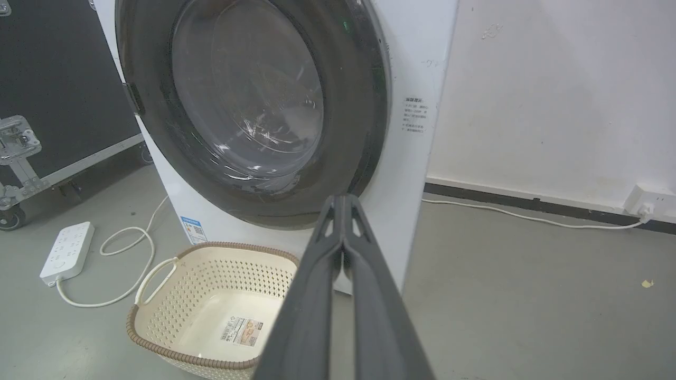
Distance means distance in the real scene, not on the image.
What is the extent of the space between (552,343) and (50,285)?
129.5 centimetres

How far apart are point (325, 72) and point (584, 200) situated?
99.3 cm

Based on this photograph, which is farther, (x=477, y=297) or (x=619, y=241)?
(x=619, y=241)

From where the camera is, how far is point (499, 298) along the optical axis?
2.082ft

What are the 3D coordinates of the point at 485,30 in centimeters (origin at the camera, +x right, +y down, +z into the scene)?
(41.0, -43.6, 69.2)

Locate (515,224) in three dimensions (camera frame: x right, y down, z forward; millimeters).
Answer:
(602, 121, 854)

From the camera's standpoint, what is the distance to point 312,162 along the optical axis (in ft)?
1.389

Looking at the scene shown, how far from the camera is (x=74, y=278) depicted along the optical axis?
0.709 meters

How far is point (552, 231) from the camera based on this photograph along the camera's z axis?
81.8 cm

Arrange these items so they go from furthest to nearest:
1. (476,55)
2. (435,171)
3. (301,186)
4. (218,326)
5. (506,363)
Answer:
1. (435,171)
2. (476,55)
3. (218,326)
4. (506,363)
5. (301,186)

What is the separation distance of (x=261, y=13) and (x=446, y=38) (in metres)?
0.265

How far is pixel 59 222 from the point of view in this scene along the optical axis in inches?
36.40

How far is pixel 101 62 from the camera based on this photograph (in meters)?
0.968

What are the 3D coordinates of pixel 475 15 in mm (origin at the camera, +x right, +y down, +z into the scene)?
(378, -471, 683)

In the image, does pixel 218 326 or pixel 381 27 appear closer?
pixel 381 27

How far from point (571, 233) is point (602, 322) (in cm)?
32.4

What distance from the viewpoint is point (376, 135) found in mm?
336

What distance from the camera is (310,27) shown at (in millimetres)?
319

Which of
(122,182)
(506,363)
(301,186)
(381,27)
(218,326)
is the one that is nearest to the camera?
(381,27)

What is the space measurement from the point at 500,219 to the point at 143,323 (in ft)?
3.357

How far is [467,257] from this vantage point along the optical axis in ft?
2.454

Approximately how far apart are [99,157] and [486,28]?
4.759 feet
